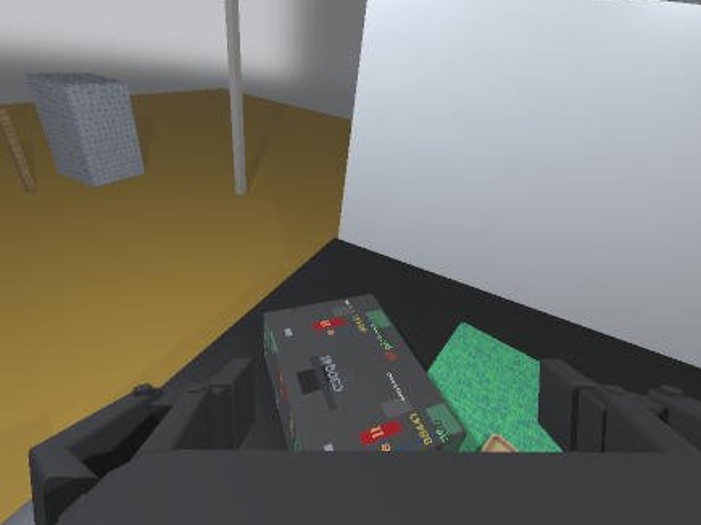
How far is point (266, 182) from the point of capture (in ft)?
8.280

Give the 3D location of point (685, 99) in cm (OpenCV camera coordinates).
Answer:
(46.1, -22.4, 45.0)

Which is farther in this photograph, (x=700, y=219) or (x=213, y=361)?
(x=700, y=219)

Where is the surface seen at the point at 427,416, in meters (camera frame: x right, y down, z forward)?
(0.077, 0.154, 0.344)

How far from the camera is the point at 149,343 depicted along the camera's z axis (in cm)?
121.9

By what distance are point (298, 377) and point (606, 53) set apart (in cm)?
59.6

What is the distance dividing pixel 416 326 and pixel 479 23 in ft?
1.590

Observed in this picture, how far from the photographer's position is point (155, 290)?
1.441 metres

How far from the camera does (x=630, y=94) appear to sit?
1.549 feet

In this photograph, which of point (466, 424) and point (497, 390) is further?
point (497, 390)

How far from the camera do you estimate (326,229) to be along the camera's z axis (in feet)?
6.738

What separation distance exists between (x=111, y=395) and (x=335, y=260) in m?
0.869

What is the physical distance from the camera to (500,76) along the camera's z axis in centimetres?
53.0

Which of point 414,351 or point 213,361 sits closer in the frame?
point 213,361

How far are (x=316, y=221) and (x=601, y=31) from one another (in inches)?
69.35

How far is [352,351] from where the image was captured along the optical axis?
0.401 m

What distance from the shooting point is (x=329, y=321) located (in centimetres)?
43.7
